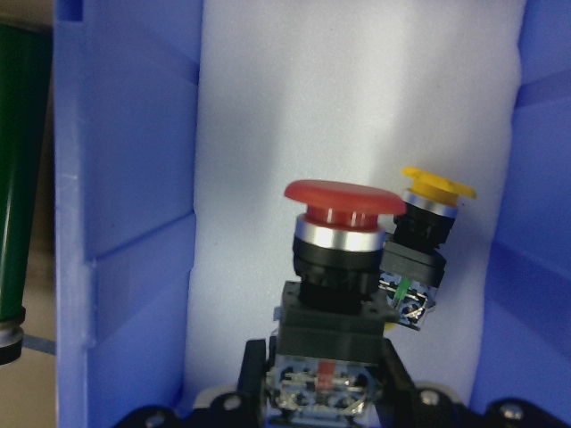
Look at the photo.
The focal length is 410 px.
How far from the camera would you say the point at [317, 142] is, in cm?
23.0cm
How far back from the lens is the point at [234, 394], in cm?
11.4cm
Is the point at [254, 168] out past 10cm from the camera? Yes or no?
yes
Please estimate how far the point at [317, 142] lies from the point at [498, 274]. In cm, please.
12.1cm
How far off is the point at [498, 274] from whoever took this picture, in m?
0.222m
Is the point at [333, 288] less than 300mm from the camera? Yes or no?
yes
